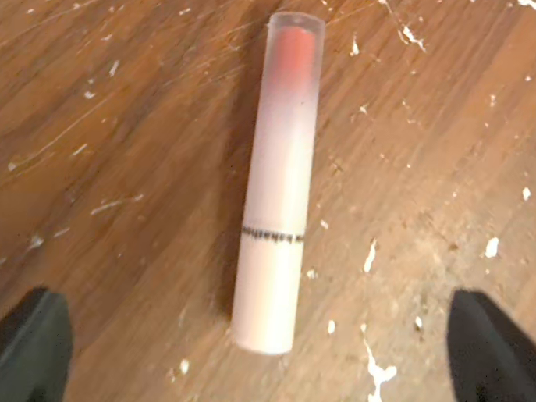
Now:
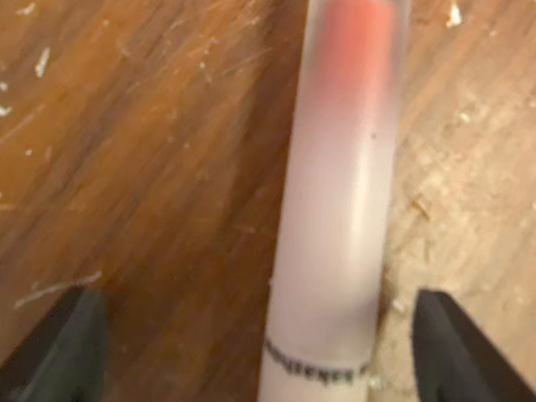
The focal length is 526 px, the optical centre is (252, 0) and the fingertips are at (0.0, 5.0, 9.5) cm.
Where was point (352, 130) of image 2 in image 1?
[290, 101]
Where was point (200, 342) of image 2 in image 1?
[202, 242]
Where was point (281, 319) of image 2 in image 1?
[250, 210]
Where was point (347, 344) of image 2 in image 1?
[288, 220]
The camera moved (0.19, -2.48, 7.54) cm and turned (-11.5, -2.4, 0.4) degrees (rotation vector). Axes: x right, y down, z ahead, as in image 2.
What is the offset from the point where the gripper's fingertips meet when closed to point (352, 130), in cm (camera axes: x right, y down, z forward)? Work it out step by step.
Same point in image 1: (290, 101)
Lens distortion: small
Without the rotation = (290, 101) rotated by (11.5, 2.4, -0.4) degrees = (312, -6)
Shift in y = -6 - 130 = -136 px
Pixels from centre = -6 - 0 = -6 px
Depth = (focal length * move down - pixels from centre * move ahead) / shift = (526 * (-2.48) - (-6) * 7.54) / (-136) = (-1304.48 - (-45.24)) / (-136) = -1259.24 / (-136) = 9.3 cm
Right of the camera ~ 1.7 cm
Down from the camera ~ 2.1 cm
Offset = (right, down, depth) - fingertips = (1.7, 2.1, 9.3) - (0.0, 5.0, 9.5) = (1.7, -2.9, -0.2) cm
If I closed now, would that point be between the fingertips? no
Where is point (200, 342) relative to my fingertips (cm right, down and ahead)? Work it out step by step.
Same point in image 1: (202, 242)
Lens distortion: small
Without the rotation = (202, 242) rotated by (11.5, 2.4, -0.4) degrees = (228, 123)
Shift in y = 123 - 342 = -219 px
Pixels from centre = 123 - 0 = 123 px
Depth = (focal length * move down - pixels from centre * move ahead) / shift = (526 * (-2.48) - 123 * 7.54) / (-219) = (-1304.48 - 927.42) / (-219) = -2231.9 / (-219) = 10.2 cm
Right of the camera ~ -1.0 cm
Down from the camera ~ 6.2 cm
Offset = (right, down, depth) - fingertips = (-1.0, 6.2, 10.2) - (0.0, 5.0, 9.5) = (-1.0, 1.2, 0.7) cm
If I closed now, would that point be between the fingertips? maybe
